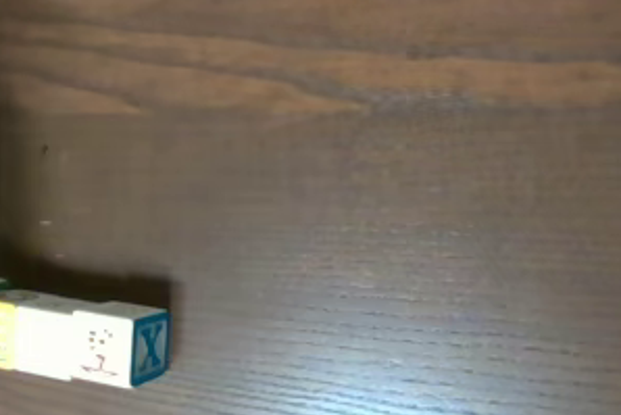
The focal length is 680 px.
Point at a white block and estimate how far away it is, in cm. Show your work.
Location: (123, 328)
Edge pixels: (83, 343), (168, 346)
Size in the image = √((168 − 83)² + (346 − 343)²) = 85 px
Actual size ≈ 3.6 cm
Distance = focal length × actual size / size in the image = 680 × 3.6 / 85 = 28.8 cm
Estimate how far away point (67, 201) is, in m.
0.323
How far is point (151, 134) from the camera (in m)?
0.307
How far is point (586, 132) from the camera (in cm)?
25.0
